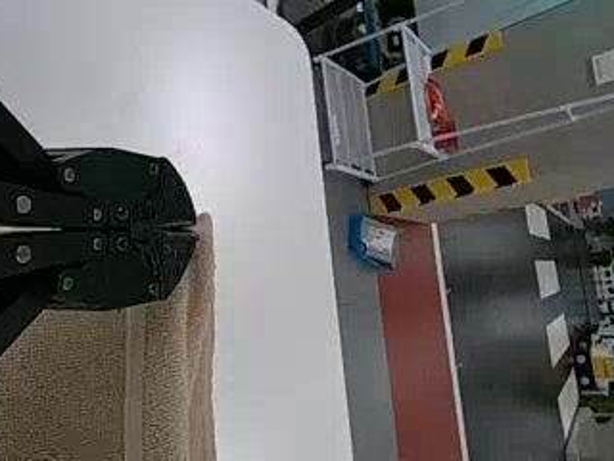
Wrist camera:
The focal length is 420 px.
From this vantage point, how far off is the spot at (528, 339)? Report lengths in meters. Along the camera's viewing axis, the spot at (528, 339) is 4.562 m out.
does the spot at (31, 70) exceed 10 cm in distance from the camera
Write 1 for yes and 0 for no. 1
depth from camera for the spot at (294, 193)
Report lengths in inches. In this image, the depth of the spot at (294, 193) is roughly 17.5 in.
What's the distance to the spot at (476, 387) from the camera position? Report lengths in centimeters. From the lens, the spot at (476, 387) is about 304.7 cm away.
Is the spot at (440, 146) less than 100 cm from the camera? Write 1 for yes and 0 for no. 0
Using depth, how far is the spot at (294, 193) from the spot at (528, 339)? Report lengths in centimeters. The real-world distance between the spot at (294, 193) and the spot at (528, 339) is approximately 500.4 cm.
